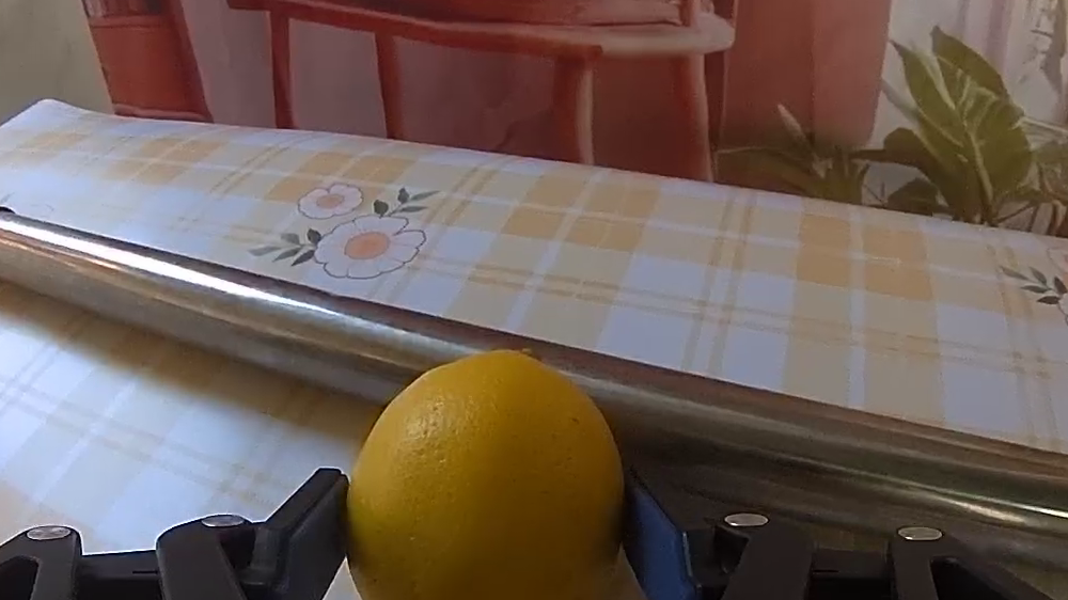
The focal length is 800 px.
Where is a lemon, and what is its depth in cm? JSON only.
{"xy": [483, 511], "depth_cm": 11.7}
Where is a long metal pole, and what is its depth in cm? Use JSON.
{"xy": [845, 468], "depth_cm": 15.9}
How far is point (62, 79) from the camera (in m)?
1.042
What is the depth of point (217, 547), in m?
0.089
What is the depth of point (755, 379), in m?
0.216
